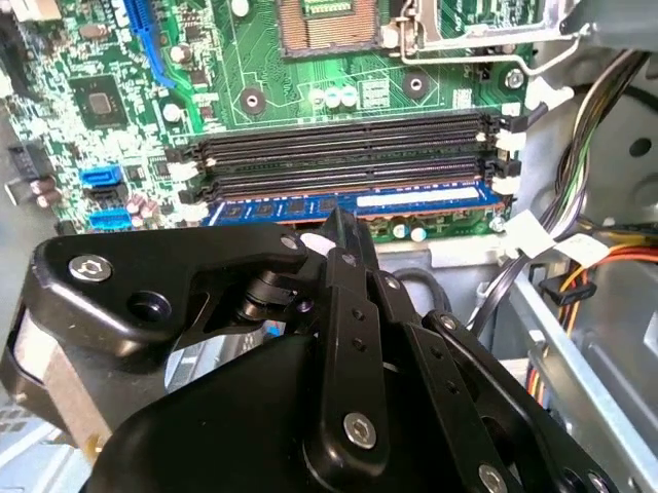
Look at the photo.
- Where along the depth axis is pixel (418,296), counting from the camera?
- Pixel (418,296) sits about 25.9 centimeters away.
- For this image, determine the depth of pixel (353,363).
- Estimated at 7.7 centimeters.
- From this vantage point, how far off is pixel (577,176)?
- It's about 19.5 centimeters away.
- how far apart pixel (283,235) and pixel (577,176)
- Just about 15.8 centimeters.
- Kindly provide the distance between pixel (213,424) and pixel (418,296).
- approx 21.2 centimeters
